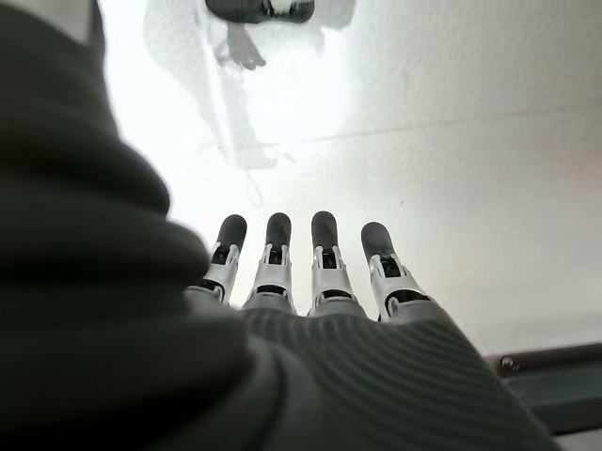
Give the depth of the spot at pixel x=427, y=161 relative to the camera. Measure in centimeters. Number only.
53.1
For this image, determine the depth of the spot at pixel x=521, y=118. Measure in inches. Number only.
19.2
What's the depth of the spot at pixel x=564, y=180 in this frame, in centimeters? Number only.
53.4
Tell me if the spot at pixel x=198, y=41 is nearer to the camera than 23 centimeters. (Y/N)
N
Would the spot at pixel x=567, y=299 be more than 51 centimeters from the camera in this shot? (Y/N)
Y
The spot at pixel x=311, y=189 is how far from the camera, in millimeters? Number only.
572
